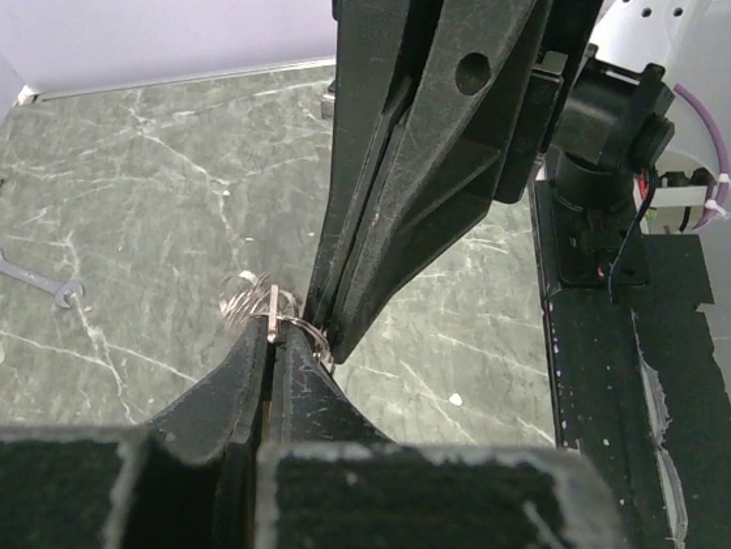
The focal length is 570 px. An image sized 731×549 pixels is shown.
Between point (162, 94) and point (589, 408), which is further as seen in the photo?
point (162, 94)

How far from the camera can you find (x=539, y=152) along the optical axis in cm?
18.6

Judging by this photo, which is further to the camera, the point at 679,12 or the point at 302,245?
the point at 302,245

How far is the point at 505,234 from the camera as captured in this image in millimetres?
542

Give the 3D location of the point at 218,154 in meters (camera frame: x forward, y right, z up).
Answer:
(0.654, -0.175, 0.142)

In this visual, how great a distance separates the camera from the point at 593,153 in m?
0.439

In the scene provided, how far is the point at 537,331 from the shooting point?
490 millimetres

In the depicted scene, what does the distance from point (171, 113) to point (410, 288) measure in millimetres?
408

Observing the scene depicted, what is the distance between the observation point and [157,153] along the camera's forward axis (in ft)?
2.207

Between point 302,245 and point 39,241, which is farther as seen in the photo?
point 39,241

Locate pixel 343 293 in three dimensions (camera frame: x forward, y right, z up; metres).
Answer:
(0.151, -0.006, -0.005)

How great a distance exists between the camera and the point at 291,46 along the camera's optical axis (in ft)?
2.456

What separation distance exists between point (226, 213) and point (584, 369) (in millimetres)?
380

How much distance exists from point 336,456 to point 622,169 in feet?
1.496

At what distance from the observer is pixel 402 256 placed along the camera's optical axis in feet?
0.569

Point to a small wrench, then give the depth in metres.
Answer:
(31,276), 0.601 metres

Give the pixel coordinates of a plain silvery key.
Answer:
(274, 302)

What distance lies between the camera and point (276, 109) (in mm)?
678

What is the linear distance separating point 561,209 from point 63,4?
0.669 metres
